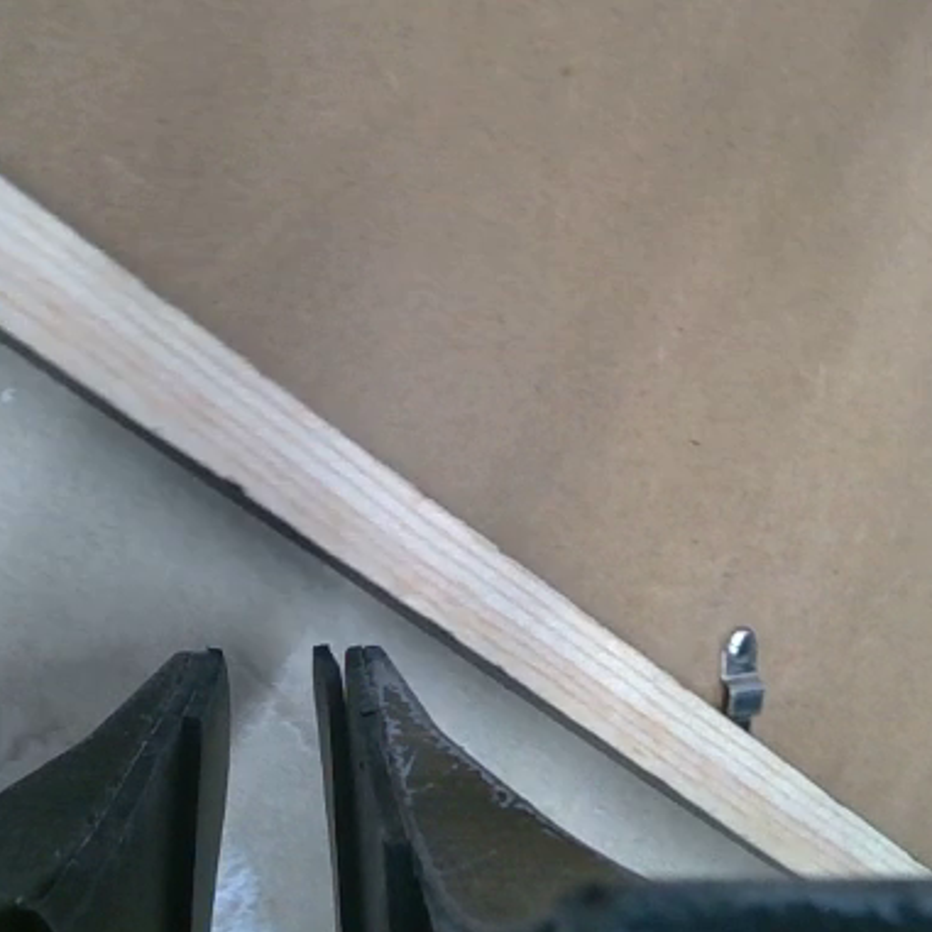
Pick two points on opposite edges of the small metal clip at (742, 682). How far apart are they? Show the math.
Physical span ≈ 1.9 cm
Edges: (738, 630), (746, 730)
Span in pixels = √((746 - 738)² + (730 - 630)²) = 100 px
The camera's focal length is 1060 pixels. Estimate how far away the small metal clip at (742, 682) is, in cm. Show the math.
Depth = focal length × physical span / span in pixels = 1060 × 1.9 / 100 = 20.1 cm
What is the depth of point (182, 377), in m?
0.139
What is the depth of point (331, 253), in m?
0.149
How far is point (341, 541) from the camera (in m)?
0.151
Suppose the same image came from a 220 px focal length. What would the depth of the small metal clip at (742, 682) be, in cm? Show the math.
Depth = focal length × physical span / span in pixels = 220 × 1.9 / 100 = 4.2 cm
